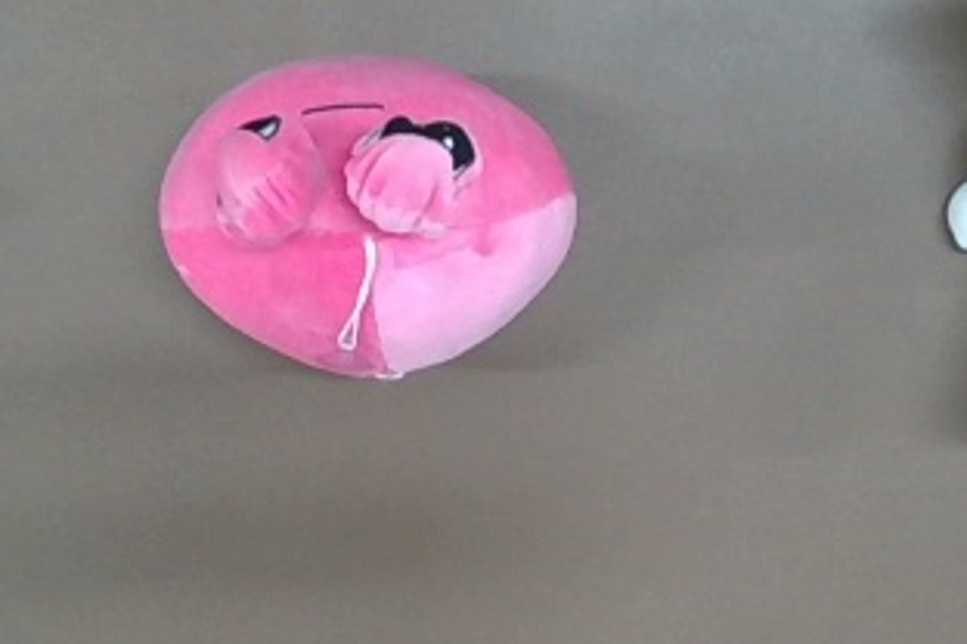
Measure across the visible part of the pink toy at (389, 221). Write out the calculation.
Real size ~ 16.7 cm
Opposite edges: (194, 124), (535, 295)
Size in the image = sqrt((535 - 194)**2 + (295 - 124)**2) = 381 px
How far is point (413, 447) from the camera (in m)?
0.664
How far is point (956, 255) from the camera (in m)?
0.637
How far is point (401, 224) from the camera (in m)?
0.457
